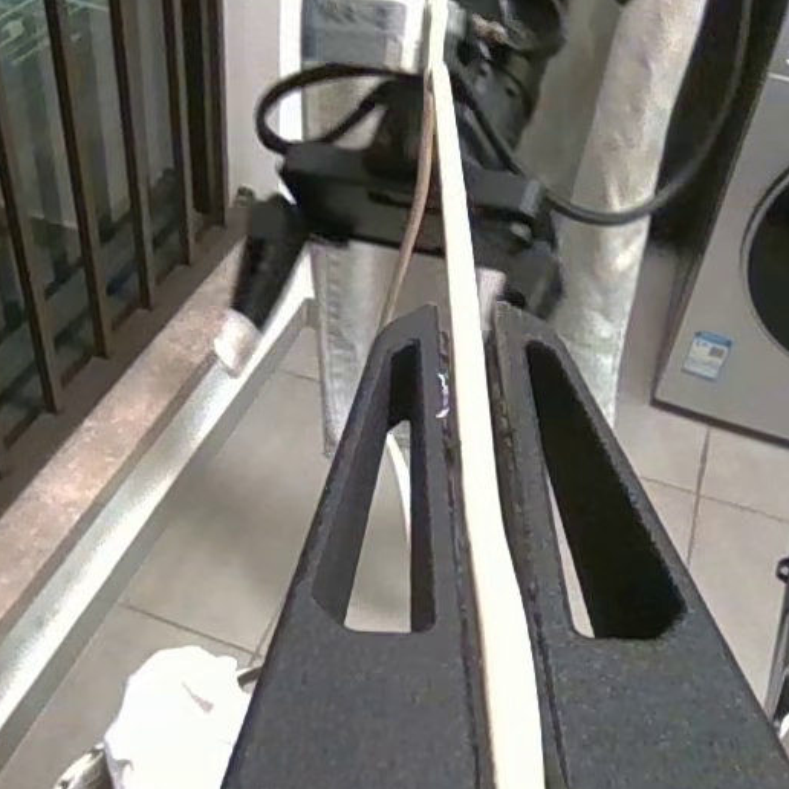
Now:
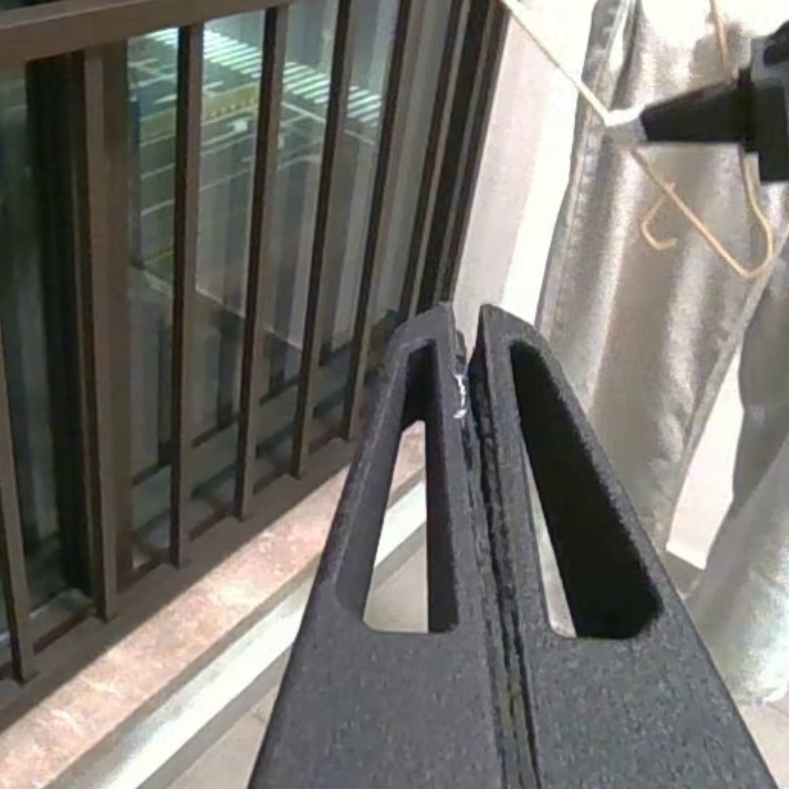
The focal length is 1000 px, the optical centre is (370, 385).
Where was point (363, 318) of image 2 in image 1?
[136, 181]
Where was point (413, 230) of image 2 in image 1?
[166, 73]
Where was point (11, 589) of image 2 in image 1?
out of view
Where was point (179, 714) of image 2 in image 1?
[42, 625]
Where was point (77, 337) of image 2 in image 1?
out of view
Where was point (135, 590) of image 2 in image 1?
out of view
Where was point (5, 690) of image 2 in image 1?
out of view
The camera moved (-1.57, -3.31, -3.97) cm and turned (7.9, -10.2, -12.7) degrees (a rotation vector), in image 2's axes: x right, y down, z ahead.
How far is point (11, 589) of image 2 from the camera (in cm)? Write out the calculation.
Match in image 1: out of view, so can't triangulate
Depth by eye ≈ 112.9 cm
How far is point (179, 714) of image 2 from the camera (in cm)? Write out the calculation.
Match in image 1: (42, 625)
Lens distortion: small
Corrected for the turn = (42, 625) rotated by (-7.9, 10.2, 12.7) degrees = (162, 702)
Parallax in x = 162 − 179 = -17 px
Pixels from centre = 162 − 370 = -208 px
Depth = (focal length × move right − pixels from centre × move ahead) / parallax = (1000 × (-1.57) − (-208) × (-3.97)) / (-17) = (-1570 − 825.76) / (-17) = -2395.76 / (-17) = 140.9 cm
